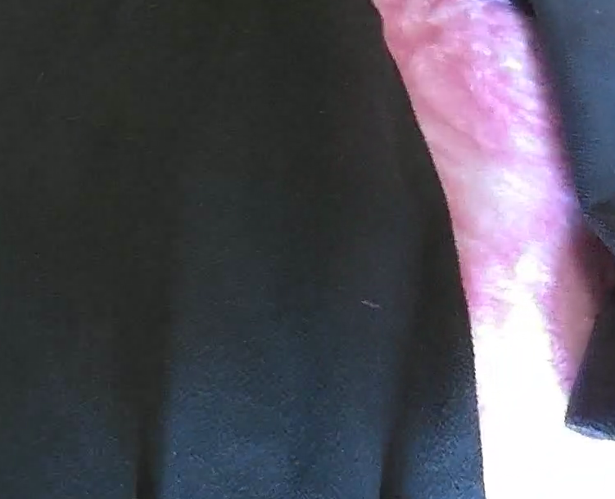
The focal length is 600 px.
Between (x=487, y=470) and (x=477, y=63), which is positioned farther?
(x=477, y=63)

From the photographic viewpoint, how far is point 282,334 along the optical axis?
159 mm

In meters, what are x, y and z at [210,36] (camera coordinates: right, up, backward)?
(-0.032, 0.075, -0.198)

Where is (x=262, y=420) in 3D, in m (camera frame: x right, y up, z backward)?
(-0.011, -0.044, -0.151)

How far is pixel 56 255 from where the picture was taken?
17.3 centimetres

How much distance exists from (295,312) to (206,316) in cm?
2.4

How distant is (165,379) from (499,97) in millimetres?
160

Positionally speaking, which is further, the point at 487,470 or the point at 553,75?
the point at 553,75

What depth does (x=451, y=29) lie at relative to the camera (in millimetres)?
234

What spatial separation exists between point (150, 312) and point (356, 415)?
0.206ft

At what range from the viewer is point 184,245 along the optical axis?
16.9cm

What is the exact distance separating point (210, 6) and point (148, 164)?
67mm

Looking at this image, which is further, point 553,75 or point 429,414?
point 553,75

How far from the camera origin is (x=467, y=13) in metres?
0.238

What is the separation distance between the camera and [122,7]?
207mm

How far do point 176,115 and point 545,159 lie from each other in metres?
0.130

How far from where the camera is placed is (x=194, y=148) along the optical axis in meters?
0.180

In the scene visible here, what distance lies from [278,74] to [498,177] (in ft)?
0.271

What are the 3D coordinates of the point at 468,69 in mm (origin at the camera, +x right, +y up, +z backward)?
(63, 73, -225)

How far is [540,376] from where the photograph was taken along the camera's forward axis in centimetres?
17.6

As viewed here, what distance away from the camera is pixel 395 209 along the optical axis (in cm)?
17.4
